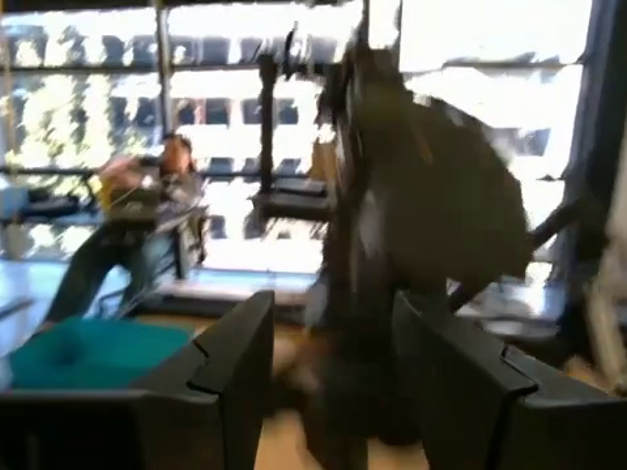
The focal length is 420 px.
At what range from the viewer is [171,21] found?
10.767 feet

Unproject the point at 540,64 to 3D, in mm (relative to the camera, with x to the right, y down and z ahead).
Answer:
(1642, -1237, 3119)

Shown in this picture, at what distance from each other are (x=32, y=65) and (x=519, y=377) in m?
4.338

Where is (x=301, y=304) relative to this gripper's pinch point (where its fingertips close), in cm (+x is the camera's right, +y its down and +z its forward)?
(-3.0, 10.8, 66.7)

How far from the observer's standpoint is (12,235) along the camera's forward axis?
11.039ft

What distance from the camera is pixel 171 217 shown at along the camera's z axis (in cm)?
212.7

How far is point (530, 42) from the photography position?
3033mm

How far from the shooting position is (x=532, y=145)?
3.273 metres

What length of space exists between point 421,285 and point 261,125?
112.9 centimetres

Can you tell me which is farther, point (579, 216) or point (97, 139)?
point (97, 139)

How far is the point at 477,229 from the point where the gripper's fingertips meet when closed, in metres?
0.088

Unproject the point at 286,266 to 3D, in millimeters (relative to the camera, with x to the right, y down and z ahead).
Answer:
(-220, 259, 3413)

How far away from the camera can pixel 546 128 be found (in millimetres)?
3212

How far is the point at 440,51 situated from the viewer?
123.12 inches

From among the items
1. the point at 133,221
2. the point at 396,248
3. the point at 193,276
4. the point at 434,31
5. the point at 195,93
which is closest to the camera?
the point at 396,248

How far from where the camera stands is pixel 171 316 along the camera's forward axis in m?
0.737

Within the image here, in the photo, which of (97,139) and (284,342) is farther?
(97,139)

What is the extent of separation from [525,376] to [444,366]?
0.050ft

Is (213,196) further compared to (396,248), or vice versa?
(213,196)

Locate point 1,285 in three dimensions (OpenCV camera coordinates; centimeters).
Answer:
(-239.3, 38.6, 313.2)

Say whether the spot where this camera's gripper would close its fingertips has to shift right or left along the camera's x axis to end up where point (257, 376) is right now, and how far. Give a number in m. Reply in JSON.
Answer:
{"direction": "left", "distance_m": 0.017}

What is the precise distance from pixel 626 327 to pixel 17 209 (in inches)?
100.51

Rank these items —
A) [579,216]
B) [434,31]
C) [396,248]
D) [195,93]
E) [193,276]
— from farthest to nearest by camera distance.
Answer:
[195,93], [434,31], [193,276], [579,216], [396,248]

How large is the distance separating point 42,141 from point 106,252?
157.9 cm

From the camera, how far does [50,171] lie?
3536 mm

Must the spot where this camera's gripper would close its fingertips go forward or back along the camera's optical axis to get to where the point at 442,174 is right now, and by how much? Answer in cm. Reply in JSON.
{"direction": "forward", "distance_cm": 6.9}

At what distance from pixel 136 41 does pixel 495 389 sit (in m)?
3.886
